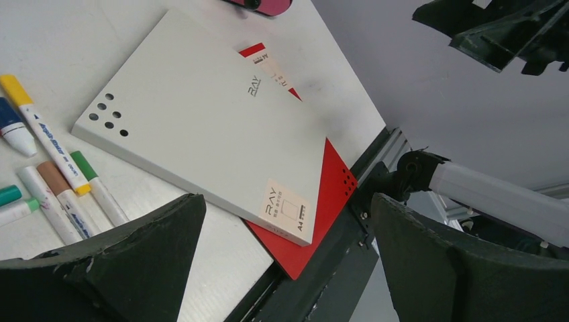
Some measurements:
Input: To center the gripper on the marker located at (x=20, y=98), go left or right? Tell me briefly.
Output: With respect to the fingers, the marker located at (x=20, y=98) is located on the left.
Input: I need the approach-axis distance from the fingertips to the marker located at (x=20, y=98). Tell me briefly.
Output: The axial distance from the jaws to the marker located at (x=20, y=98) is 0.119m.
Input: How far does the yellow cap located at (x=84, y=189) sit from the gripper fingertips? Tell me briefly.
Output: The gap between the jaw tips and the yellow cap located at (x=84, y=189) is about 0.211m.
